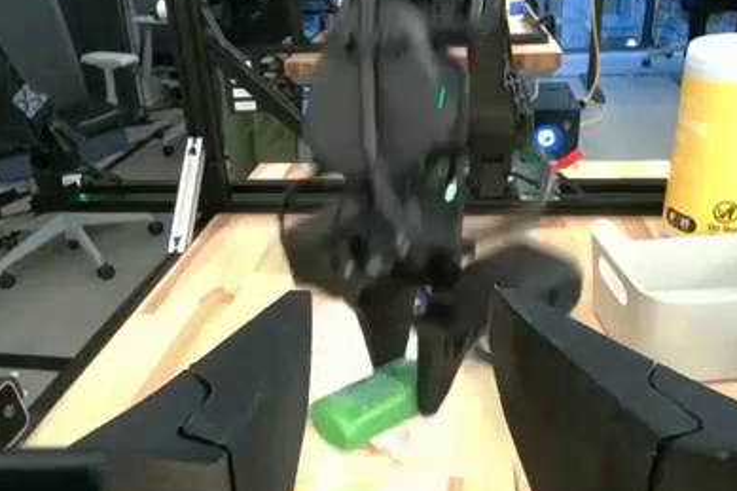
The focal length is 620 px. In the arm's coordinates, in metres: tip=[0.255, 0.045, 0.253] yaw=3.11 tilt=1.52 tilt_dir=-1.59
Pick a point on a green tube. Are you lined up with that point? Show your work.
Green tube: pixel (368, 408)
Spot straight below the gripper: below the image
Offset right in the image ≈ -0.022 m
Offset up in the image ≈ 0.188 m
Image right, in the arm's axes = (cos(yaw), sin(yaw)) = (cos(3.11), sin(3.11)) = (-1.000, 0.032)
Image up, in the arm's axes = (-sin(yaw), cos(yaw)) = (-0.032, -1.000)
Move = offset right · image right + offset up · image up = -0.022 · (-1.000, 0.032) + 0.188 · (-0.032, -1.000) = (0.016, -0.189) m
New position = tip + move = (0.255, 0.045) + (0.016, -0.189) = (0.271, -0.144) m
Length of the move = √(0.016² + (-0.189)²) = 0.190 m
Lined up (within 0.02 m)? 0.190 ≥ 0.02, so no
